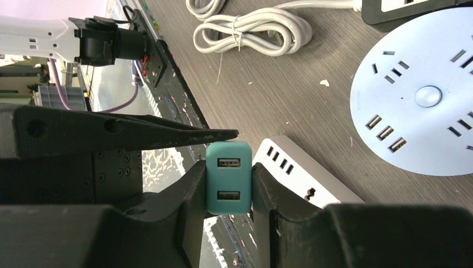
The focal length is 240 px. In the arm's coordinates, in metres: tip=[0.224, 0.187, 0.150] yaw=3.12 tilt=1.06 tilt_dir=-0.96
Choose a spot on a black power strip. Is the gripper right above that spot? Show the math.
Black power strip: at (385, 22)
Spot straight below the gripper: (331, 145)
Error right in the picture ~ 0.054 m
Error up in the picture ~ 0.099 m
Picture right, in the arm's axes = (cos(yaw), sin(yaw)) = (cos(3.12), sin(3.12)) = (-1.000, 0.022)
Picture up, in the arm's axes = (-sin(yaw), cos(yaw)) = (-0.022, -1.000)
Move = error right * picture right + error up * picture up = 0.054 * (-1.000, 0.022) + 0.099 * (-0.022, -1.000) = (-0.056, -0.098) m
Target = tip + move = (0.224, 0.187) + (-0.056, -0.098) = (0.168, 0.089) m
Distance to move = sqrt((-0.056)**2 + (-0.098)**2) = 0.113 m
Lined up (within 0.02 m)? 0.113 >= 0.02, so no
